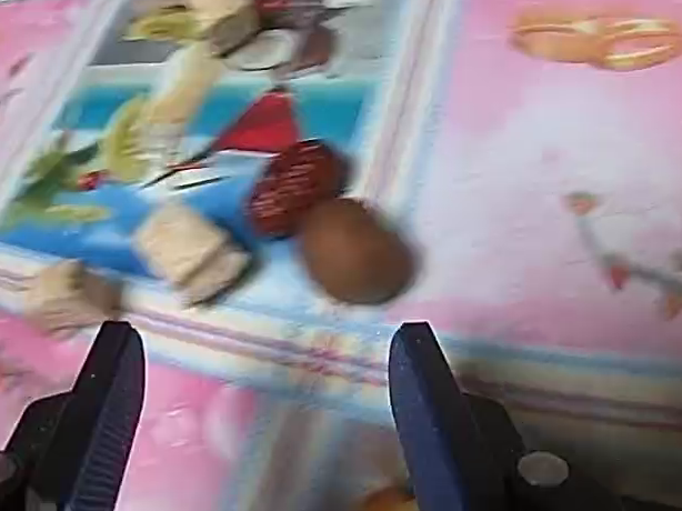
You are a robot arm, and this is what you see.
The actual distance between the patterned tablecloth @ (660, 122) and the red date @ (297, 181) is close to 98 mm.
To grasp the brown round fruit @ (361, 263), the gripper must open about 23 mm.
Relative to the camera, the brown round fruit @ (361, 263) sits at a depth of 150 mm.
